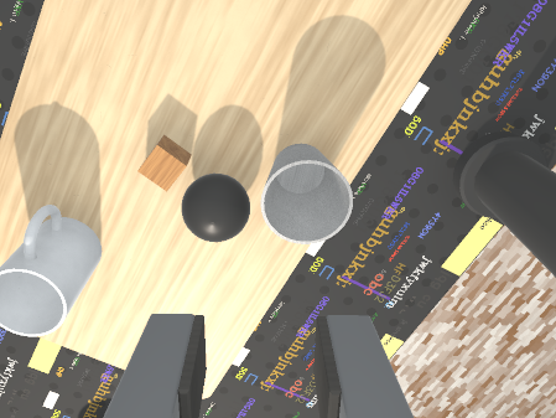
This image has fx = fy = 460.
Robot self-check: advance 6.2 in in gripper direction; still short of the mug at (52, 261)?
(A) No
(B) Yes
B
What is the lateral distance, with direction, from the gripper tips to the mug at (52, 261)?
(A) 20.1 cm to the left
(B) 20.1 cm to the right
A
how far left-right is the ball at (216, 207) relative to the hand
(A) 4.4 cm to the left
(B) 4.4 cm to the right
A
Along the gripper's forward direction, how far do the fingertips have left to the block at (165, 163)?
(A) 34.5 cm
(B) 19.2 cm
A
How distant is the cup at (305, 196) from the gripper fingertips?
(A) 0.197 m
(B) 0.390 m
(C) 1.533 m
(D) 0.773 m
B
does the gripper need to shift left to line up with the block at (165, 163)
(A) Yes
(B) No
A
